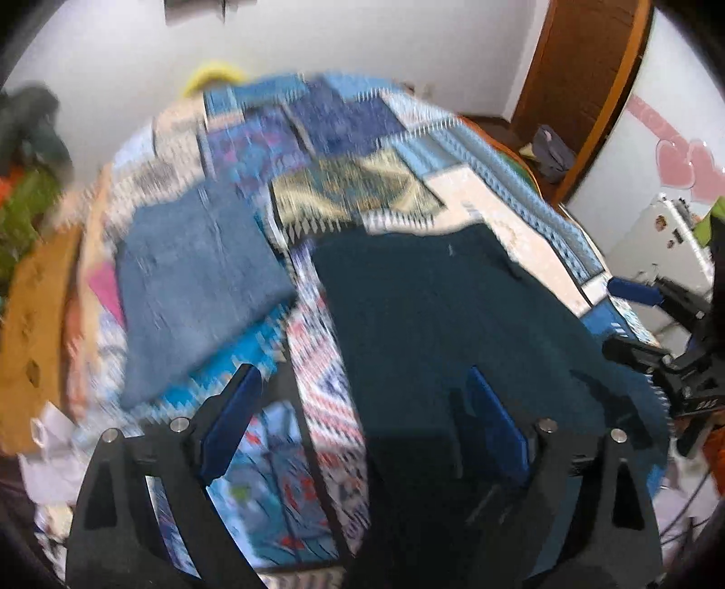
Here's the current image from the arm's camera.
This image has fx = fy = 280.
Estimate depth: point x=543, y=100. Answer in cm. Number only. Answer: 135.4
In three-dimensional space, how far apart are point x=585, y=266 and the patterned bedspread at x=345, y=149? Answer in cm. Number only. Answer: 43.4
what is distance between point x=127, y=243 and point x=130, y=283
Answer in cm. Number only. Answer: 6.9
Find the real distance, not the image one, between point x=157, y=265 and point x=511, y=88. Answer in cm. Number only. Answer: 245.5
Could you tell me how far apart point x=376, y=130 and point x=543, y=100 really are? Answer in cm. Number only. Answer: 189.6
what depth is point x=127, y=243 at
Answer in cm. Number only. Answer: 27.2
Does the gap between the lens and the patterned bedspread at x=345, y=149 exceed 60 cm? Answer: No
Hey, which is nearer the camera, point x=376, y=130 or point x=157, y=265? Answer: point x=157, y=265
